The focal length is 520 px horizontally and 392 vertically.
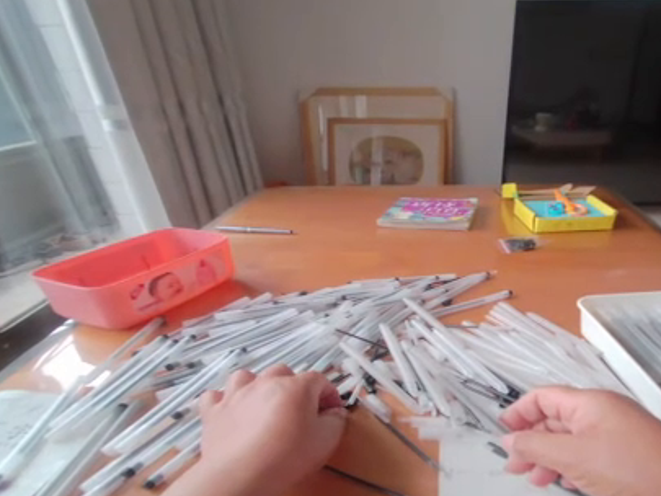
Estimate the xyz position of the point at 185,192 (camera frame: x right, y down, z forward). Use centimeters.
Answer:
(-32.9, -17.0, 133.5)

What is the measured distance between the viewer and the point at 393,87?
5.742 feet

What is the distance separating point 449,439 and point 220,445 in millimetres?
170

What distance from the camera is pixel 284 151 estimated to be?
187.6 centimetres

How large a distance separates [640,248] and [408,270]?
37.8 centimetres

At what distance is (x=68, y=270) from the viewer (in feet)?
2.33

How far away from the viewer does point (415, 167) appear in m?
1.72

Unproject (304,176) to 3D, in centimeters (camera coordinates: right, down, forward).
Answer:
(-7.3, -32.2, 184.4)

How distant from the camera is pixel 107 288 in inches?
23.90

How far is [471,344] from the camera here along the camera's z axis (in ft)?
1.61

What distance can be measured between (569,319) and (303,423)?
1.134ft

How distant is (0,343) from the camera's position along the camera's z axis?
1.09 meters

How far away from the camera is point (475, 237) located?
2.782ft

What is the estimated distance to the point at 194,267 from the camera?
0.69 metres

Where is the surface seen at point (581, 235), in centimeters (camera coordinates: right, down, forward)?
(41.9, -3.0, 81.2)
